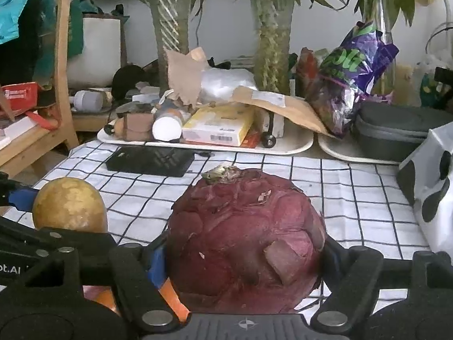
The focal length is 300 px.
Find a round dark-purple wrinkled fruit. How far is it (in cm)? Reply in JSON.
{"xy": [246, 236], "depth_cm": 10.0}
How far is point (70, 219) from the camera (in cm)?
15.5
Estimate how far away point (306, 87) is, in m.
0.873
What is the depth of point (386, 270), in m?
0.080
